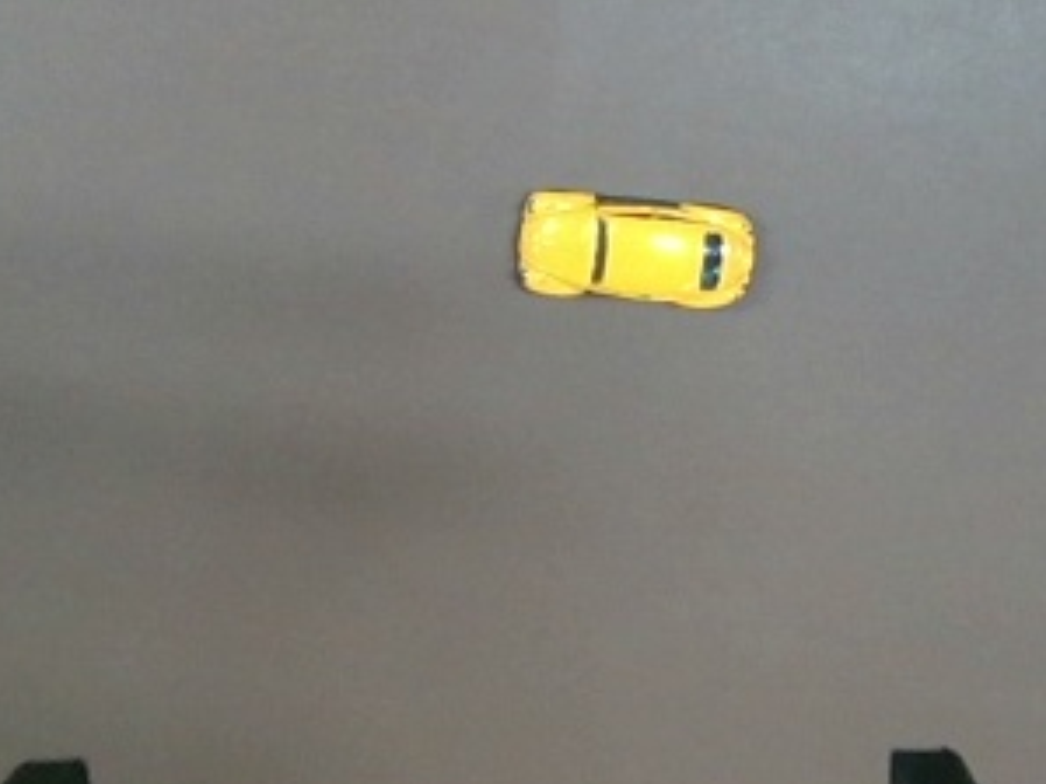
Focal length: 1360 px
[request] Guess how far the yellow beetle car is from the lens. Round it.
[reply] 59cm
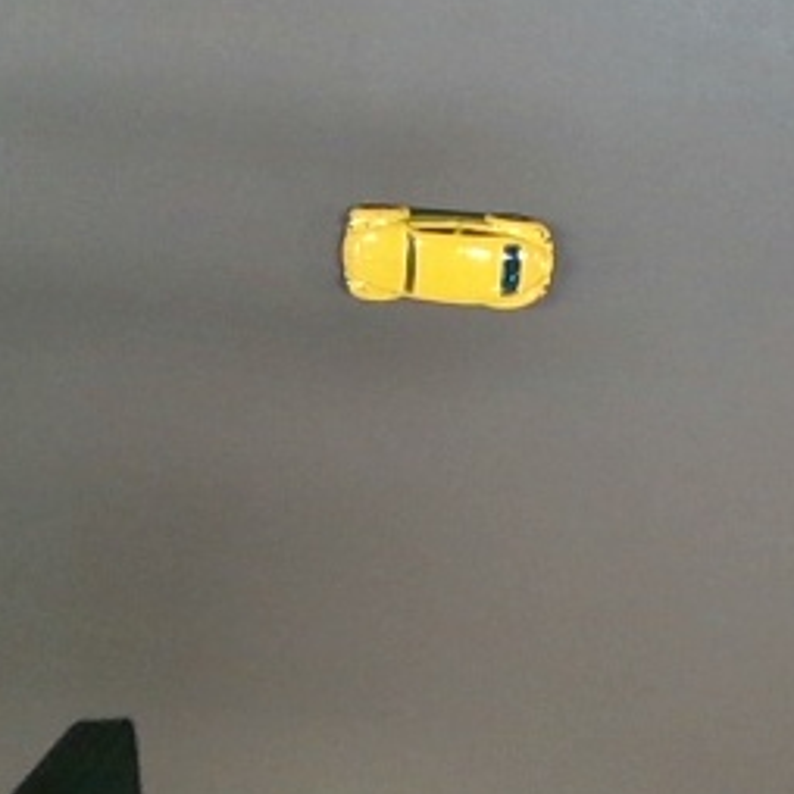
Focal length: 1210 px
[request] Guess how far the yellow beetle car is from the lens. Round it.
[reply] 59cm
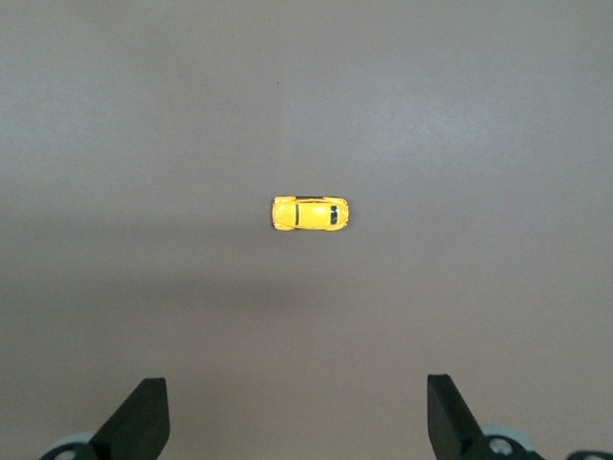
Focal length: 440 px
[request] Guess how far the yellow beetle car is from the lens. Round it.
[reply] 59cm
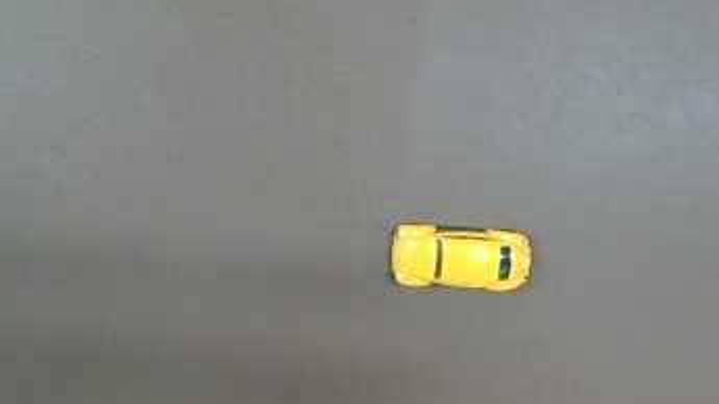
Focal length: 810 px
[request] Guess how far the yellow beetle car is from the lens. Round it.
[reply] 60cm
